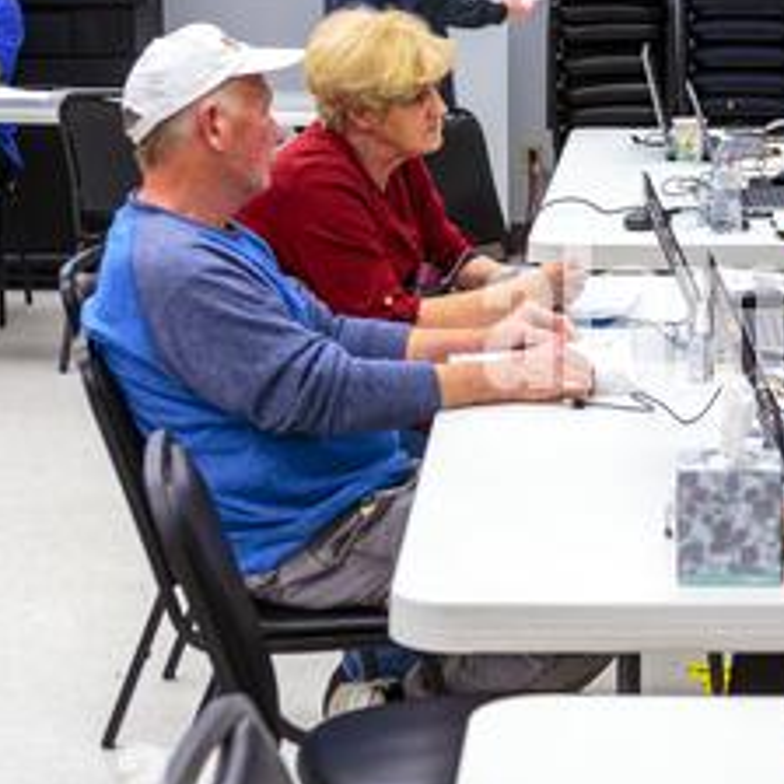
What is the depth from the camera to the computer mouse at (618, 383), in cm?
417.4
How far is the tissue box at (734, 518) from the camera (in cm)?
298.6
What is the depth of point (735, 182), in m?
5.879
